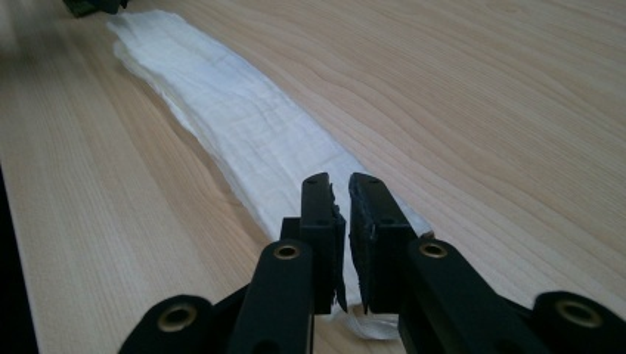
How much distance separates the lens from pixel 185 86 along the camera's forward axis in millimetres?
244

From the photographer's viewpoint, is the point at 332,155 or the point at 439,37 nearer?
the point at 332,155

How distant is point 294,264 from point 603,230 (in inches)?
7.41

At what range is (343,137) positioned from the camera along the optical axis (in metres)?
0.217

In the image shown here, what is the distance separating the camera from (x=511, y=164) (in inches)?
7.67

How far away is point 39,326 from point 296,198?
0.466 feet

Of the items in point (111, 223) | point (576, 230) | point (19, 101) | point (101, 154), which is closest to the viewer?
point (576, 230)

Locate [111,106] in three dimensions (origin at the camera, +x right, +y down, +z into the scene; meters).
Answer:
(-0.161, -0.056, 0.256)

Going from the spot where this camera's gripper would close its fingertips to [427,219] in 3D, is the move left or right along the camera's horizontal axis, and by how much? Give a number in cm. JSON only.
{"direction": "right", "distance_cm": 5.5}

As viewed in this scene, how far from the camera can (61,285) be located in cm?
17.0

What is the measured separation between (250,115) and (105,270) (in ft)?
0.392

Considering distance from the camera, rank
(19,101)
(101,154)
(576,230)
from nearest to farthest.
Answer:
1. (576,230)
2. (101,154)
3. (19,101)

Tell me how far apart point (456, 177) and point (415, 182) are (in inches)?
0.99

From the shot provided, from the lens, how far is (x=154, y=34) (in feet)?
0.982

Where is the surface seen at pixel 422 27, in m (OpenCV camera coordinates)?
(0.100, -0.136, 0.290)

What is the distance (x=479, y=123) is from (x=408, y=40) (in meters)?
0.108

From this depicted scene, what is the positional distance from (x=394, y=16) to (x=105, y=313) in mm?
321

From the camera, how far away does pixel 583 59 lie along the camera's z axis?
24.8cm

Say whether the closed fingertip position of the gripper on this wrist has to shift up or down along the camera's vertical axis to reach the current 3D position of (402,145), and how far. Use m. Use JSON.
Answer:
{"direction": "up", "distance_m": 0.027}

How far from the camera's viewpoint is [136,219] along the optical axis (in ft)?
0.627

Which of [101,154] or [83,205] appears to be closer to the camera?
[83,205]

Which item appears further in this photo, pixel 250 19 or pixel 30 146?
pixel 250 19

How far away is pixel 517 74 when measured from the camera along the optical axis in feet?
0.797

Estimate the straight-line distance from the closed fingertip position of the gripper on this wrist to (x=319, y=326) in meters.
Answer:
0.069

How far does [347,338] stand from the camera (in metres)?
0.138

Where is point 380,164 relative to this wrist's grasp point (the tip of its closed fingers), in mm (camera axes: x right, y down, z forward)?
(34, -14, 89)

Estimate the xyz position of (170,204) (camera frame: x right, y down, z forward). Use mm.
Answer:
(-87, 17, 195)
